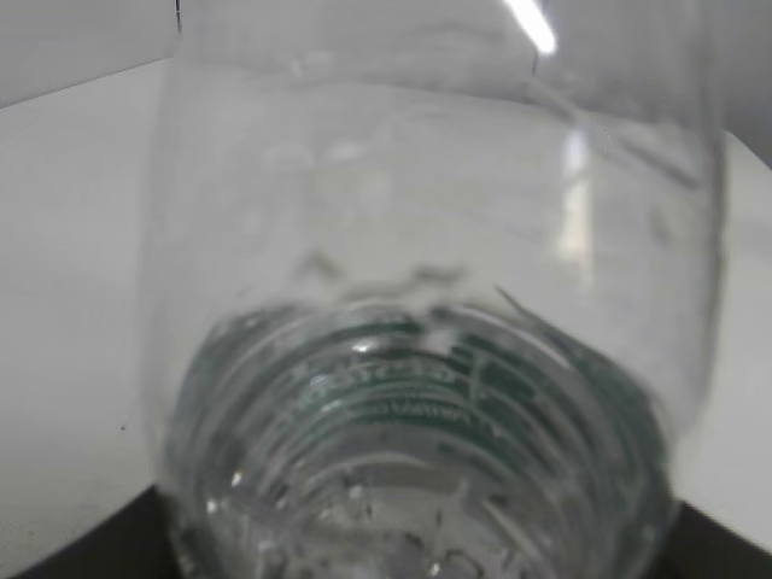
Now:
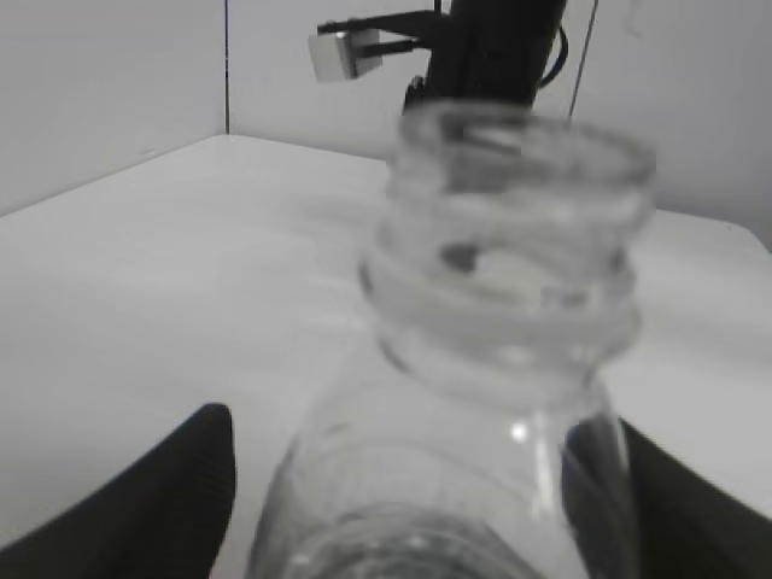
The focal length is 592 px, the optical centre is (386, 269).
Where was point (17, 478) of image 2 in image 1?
out of view
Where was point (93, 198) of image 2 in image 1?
[31, 111]
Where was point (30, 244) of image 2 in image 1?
out of view
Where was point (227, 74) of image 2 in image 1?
out of view
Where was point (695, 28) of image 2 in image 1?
out of view
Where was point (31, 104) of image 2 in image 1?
out of view
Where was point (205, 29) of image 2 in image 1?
out of view
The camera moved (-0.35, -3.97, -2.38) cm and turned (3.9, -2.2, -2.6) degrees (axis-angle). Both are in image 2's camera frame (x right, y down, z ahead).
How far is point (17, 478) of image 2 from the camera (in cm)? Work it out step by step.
Match in image 1: out of view, so can't triangulate
Depth by eye ≈ 22.0 cm
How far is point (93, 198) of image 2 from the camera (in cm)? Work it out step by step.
Match in image 1: (31, 111)
Lens distortion: small
Without the rotation = (31, 111) rotated by (-3.9, 2.2, 2.6) degrees = (73, 142)
Shift in y = 142 - 198 = -56 px
Pixels from centre = 142 - 269 = -127 px
Depth = (focal length * move down - pixels from centre * move ahead) / shift = (592 * (-3.97) - (-127) * (-2.38)) / (-56) = (-2350.24 - 302.26) / (-56) = -2652.5 / (-56) = 47.4 cm
